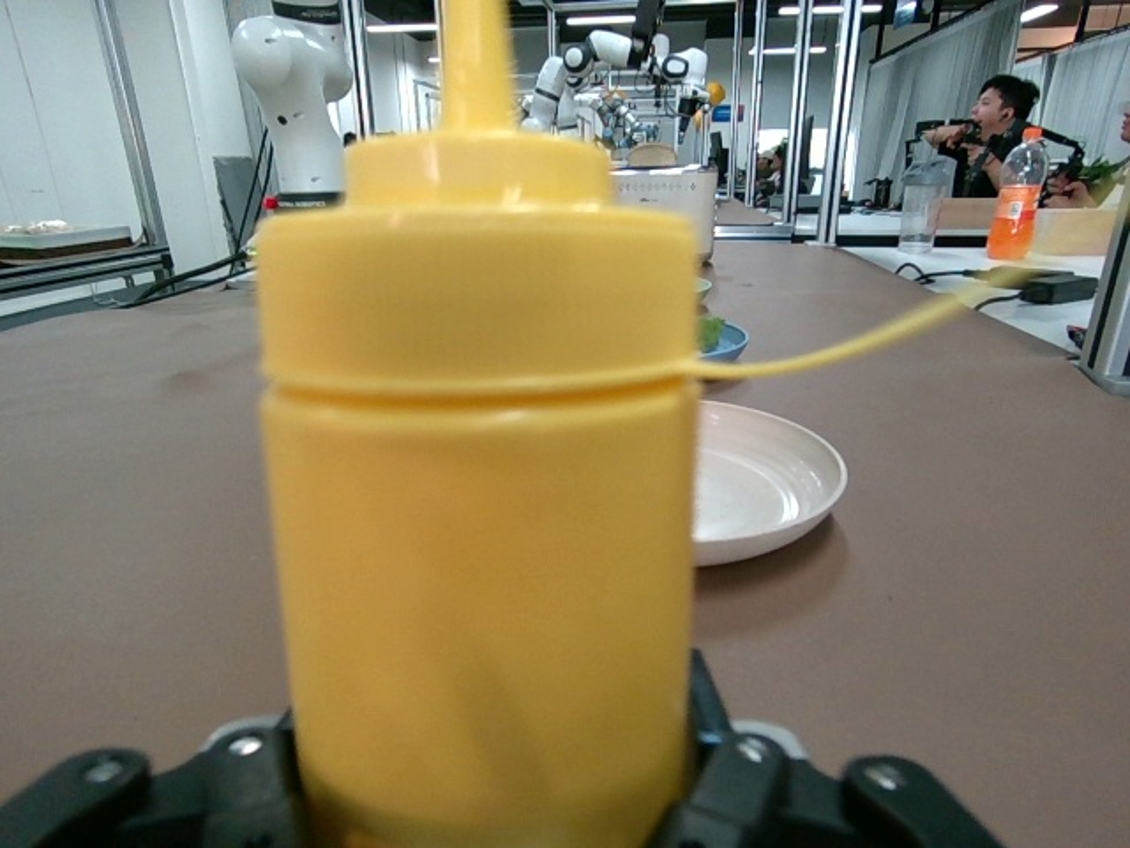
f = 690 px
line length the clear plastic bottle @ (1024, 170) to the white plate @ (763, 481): 150.3 cm
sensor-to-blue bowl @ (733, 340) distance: 66.5 cm
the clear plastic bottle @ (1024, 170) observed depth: 146.0 cm
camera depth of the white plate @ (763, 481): 38.5 cm
